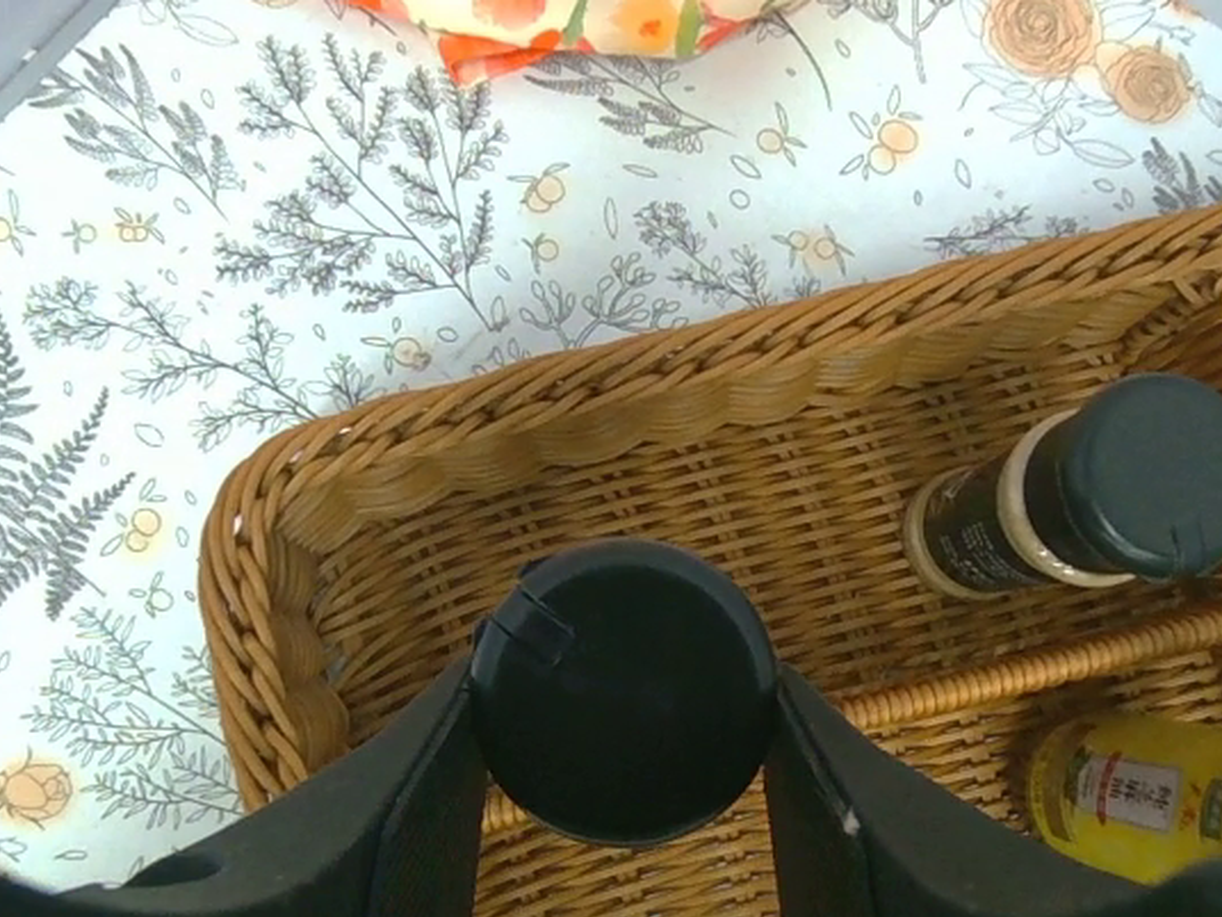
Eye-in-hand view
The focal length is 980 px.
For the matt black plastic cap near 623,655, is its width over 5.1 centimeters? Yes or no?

no

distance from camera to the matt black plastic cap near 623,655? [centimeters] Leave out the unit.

12.4

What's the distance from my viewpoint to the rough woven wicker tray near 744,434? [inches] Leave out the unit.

11.6

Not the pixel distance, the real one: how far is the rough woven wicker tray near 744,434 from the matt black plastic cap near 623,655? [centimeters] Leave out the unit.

18.1

